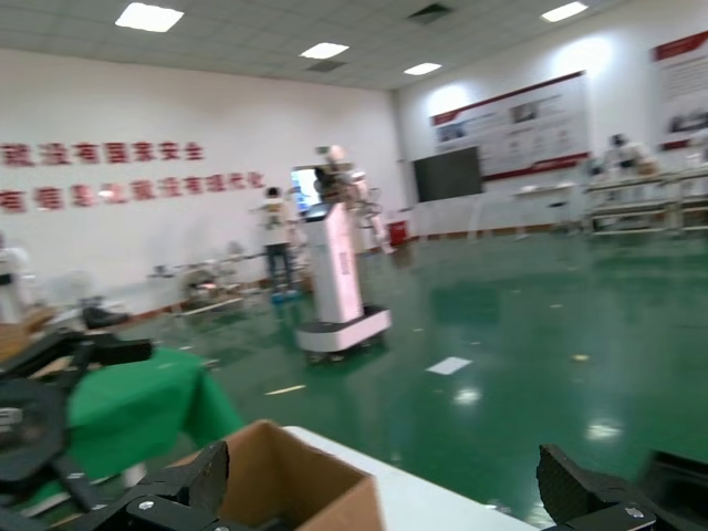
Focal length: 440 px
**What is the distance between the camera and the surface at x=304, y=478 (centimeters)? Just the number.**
57.9

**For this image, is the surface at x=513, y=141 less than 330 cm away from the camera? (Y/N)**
N

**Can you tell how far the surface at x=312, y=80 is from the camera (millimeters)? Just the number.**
7198

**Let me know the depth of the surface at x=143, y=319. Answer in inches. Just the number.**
220.9

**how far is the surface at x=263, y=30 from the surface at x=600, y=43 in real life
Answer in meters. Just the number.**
4.608

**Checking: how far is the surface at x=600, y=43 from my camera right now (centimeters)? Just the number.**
599.8

